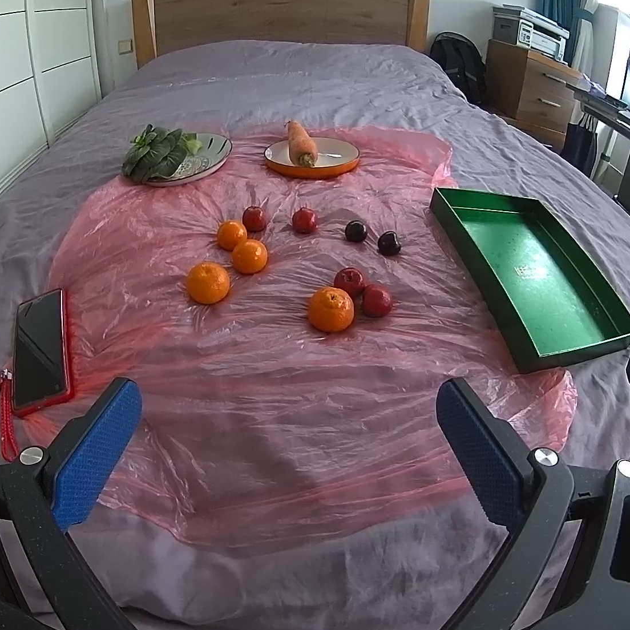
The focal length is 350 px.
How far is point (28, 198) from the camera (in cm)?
52.8
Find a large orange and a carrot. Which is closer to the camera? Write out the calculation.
Large orange: at (329, 304), depth ~ 32.3 cm
Carrot: at (304, 152), depth ~ 55.6 cm
Depths: 32.3 < 55.6
Closer to the camera: large orange
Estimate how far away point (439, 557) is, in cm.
17.0
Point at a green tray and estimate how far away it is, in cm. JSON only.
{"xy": [557, 312], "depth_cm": 33.4}
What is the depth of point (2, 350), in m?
0.30
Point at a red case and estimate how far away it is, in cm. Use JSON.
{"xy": [66, 394], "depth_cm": 27.0}
